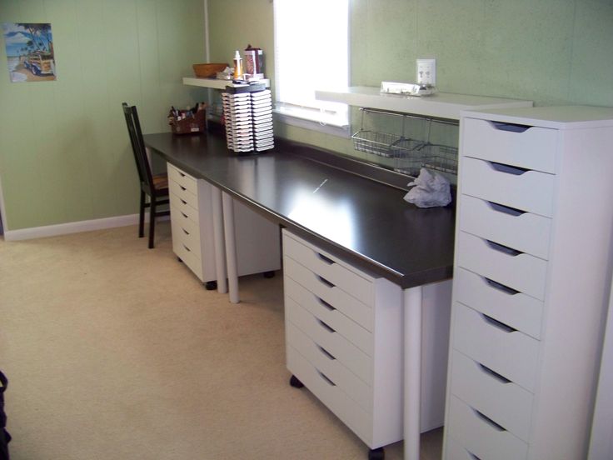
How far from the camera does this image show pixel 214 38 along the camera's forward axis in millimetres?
5121

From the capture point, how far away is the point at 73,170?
16.4 ft

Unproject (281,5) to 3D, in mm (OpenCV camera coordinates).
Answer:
(-157, -1391, 3945)

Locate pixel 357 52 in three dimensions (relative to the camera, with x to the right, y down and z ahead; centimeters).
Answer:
(25, -88, 316)

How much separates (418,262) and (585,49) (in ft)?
2.75

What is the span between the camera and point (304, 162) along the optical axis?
369 cm

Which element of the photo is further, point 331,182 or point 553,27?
point 331,182

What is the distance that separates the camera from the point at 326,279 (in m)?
2.33

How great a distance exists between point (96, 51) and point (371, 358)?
3757 millimetres

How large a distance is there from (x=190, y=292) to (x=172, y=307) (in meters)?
0.22

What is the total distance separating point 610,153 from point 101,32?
420 cm

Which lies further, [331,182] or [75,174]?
[75,174]

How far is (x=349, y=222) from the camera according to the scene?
245 centimetres

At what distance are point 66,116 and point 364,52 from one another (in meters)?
2.78

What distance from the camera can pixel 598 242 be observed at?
171 cm

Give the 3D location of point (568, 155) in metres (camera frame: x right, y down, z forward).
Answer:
(0.65, -0.18, 1.58)

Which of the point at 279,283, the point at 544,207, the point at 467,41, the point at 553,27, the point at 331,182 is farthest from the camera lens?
the point at 279,283

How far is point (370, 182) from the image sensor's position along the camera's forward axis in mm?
3084

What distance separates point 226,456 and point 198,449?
0.40ft

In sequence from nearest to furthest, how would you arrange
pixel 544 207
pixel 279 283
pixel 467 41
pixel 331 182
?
pixel 544 207 < pixel 467 41 < pixel 331 182 < pixel 279 283

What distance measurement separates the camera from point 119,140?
16.8 feet

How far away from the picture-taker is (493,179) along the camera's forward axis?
1.76 metres

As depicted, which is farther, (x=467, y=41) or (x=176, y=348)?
(x=176, y=348)
